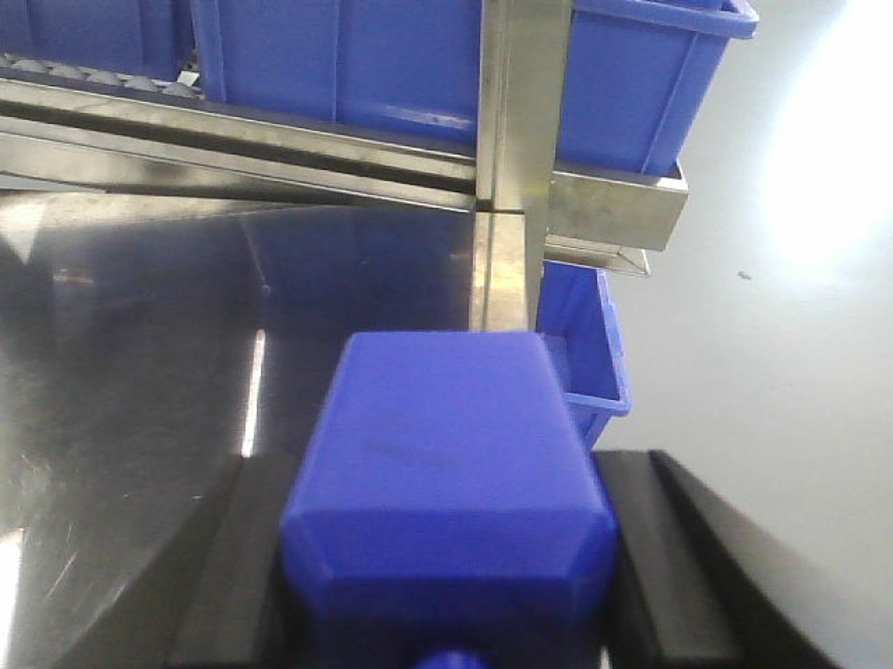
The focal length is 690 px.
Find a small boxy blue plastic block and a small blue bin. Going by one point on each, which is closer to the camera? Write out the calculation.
Small boxy blue plastic block: at (448, 523), depth ≈ 8.5 cm
Small blue bin: at (578, 328), depth ≈ 132.4 cm
Compare the depths: 8.5 < 132.4
Answer: small boxy blue plastic block
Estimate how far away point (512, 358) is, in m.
0.113
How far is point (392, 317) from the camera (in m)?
0.520
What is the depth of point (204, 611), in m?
0.075
